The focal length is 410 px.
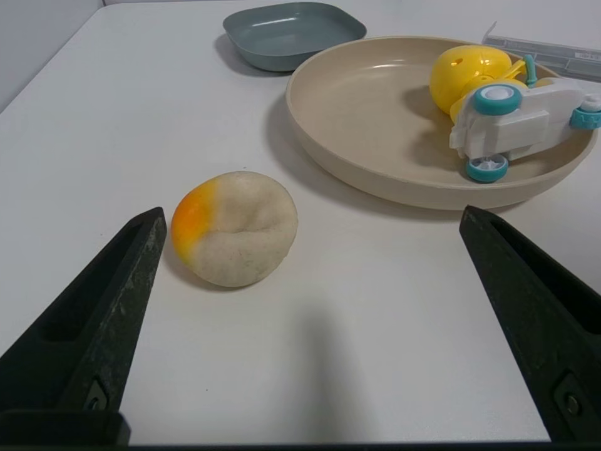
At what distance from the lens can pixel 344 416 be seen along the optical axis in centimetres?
17.4

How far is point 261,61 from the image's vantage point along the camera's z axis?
37.3cm

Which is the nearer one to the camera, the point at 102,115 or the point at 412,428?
the point at 412,428

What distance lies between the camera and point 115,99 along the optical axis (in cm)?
35.3

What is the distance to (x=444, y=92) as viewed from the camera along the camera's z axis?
11.82 inches

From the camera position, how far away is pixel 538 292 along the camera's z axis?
0.09 meters

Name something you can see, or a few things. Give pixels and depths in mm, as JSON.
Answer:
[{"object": "duck", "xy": [508, 106], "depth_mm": 229}, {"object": "plate", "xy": [356, 118], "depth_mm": 325}]

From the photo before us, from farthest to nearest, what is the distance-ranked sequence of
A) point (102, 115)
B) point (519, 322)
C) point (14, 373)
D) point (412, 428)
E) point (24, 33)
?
1. point (24, 33)
2. point (102, 115)
3. point (412, 428)
4. point (519, 322)
5. point (14, 373)

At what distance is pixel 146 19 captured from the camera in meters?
0.49

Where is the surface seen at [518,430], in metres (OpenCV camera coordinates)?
(0.090, 0.085, 0.172)

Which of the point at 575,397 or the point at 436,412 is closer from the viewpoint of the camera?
the point at 575,397

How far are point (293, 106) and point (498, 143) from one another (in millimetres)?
146

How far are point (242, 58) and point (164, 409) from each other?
0.34m

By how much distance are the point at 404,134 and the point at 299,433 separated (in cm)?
22.5

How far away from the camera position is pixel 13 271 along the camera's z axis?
22.3 cm

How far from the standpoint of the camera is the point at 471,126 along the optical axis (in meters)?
0.25

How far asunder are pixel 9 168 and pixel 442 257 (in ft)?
1.01

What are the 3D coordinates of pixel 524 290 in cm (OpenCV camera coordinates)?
(5.0, 1.4, 9.2)
